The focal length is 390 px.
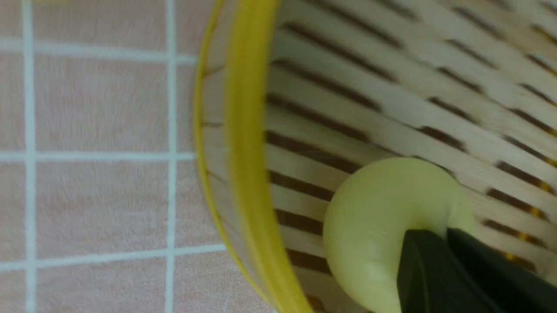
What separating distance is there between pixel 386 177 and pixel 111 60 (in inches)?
4.37

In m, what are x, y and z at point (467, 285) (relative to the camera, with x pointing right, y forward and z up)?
(0.043, 0.091, -0.029)

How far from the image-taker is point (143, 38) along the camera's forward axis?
0.15 m

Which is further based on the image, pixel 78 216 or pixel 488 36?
pixel 488 36

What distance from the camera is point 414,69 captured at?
0.17m

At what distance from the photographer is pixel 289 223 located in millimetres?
151

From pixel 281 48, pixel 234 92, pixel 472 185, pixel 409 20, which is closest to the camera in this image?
pixel 234 92

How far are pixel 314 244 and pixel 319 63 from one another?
0.232 ft

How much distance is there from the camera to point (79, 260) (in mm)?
152

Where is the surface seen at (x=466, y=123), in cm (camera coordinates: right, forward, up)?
(8.6, 18.3, 1.8)

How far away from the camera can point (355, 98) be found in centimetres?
15.8

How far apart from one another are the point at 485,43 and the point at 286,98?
0.11 metres

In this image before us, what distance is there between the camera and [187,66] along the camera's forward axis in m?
0.16

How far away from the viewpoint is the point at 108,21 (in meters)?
0.15

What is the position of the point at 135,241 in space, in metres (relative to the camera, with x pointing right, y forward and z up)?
(-0.059, 0.159, -0.033)

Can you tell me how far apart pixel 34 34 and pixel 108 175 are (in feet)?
0.18

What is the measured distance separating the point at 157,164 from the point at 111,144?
0.062 ft

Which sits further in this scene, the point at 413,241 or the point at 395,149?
the point at 395,149

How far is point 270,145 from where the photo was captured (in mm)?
146

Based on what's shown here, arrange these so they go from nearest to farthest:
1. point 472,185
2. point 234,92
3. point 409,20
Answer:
1. point 234,92
2. point 409,20
3. point 472,185

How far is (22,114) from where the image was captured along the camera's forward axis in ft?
0.46

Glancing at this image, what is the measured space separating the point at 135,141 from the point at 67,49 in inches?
1.61

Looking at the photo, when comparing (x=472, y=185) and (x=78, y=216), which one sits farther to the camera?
(x=472, y=185)
